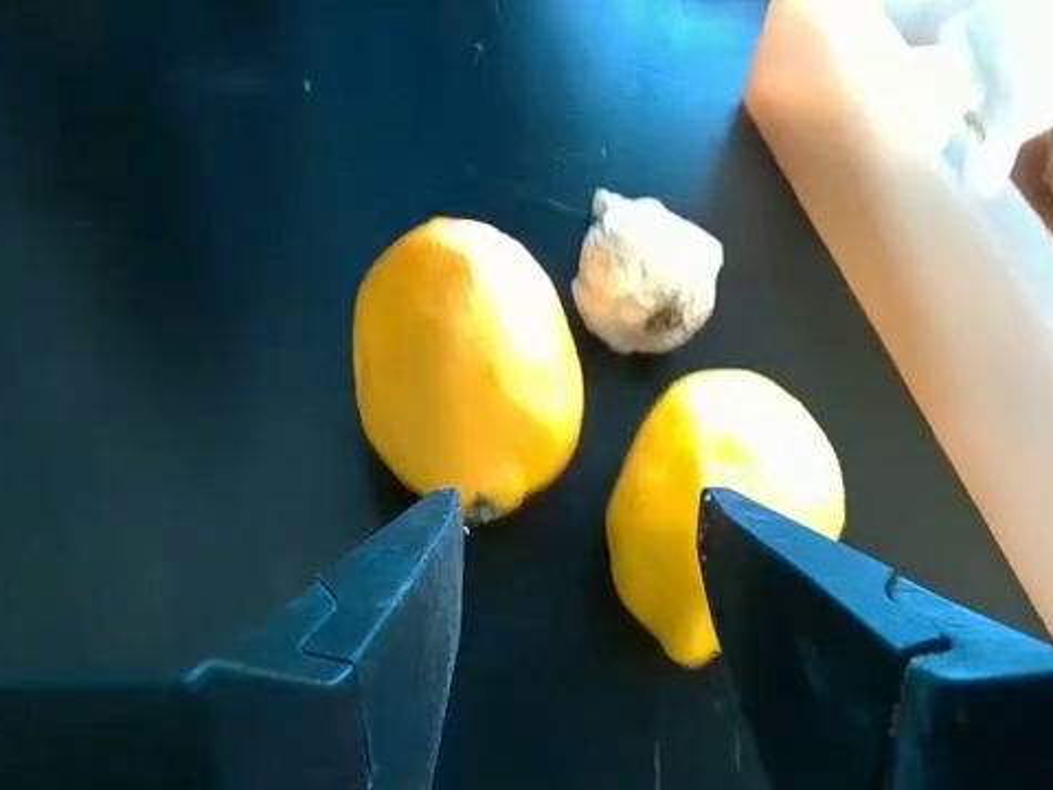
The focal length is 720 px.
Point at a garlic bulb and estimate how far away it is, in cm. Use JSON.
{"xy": [646, 268], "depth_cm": 18.7}
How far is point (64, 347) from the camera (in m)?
0.18
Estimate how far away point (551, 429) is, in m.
0.16
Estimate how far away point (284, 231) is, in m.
0.21
